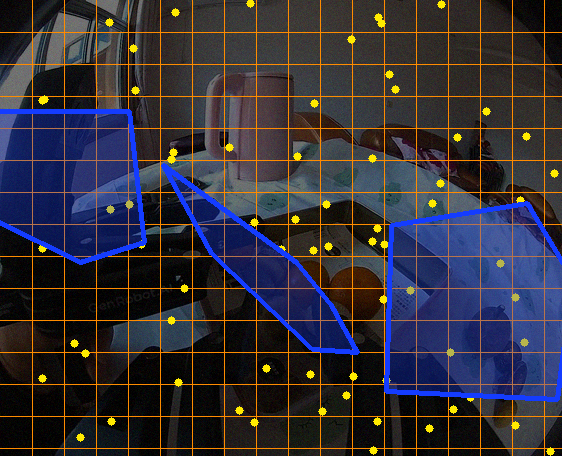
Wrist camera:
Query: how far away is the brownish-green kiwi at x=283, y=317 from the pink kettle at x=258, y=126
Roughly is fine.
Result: Between the pink kettle at x=258, y=126 and the brownish-green kiwi at x=283, y=317, the distance is 13 inches.
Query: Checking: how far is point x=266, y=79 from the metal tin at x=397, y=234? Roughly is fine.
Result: The segment joining point x=266, y=79 and the metal tin at x=397, y=234 has a length of 13 inches.
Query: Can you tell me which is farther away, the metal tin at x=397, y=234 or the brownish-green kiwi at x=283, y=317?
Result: Comparing the brownish-green kiwi at x=283, y=317 and the metal tin at x=397, y=234, the more distant object is the metal tin.
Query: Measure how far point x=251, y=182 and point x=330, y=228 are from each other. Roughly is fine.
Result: A string stretched from point x=251, y=182 to point x=330, y=228 would measure 8 inches.
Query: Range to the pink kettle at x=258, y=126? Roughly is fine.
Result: The distance between the lens and the pink kettle at x=258, y=126 is 14 inches.
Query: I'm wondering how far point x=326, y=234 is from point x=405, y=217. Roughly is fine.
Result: The estimated distance from point x=326, y=234 to point x=405, y=217 is 7 inches.
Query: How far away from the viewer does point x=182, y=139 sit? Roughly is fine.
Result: The estimated depth of point x=182, y=139 from the camera is 66 inches.
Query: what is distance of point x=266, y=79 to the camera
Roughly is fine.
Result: Seen from the camera, point x=266, y=79 lies at a depth of 12 inches.
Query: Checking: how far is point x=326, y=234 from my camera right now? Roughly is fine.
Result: The depth at point x=326, y=234 is 10 inches.
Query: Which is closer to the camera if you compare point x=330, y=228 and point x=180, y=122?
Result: Checking point x=330, y=228 against point x=180, y=122, the one with less depth is point x=330, y=228.
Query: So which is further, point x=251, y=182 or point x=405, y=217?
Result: Given point x=251, y=182 and point x=405, y=217, the farther one from the lens is point x=251, y=182.
